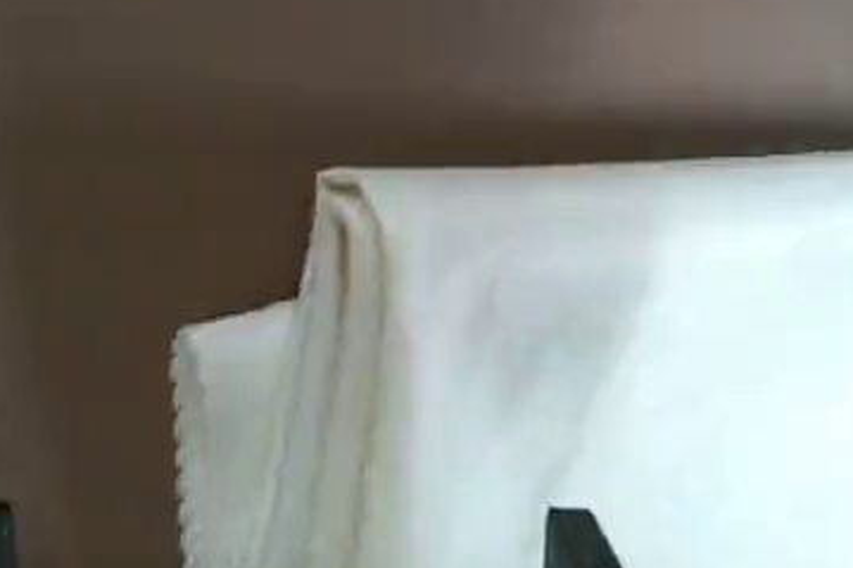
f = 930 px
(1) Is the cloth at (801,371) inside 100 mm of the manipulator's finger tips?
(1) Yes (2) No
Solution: (2) No
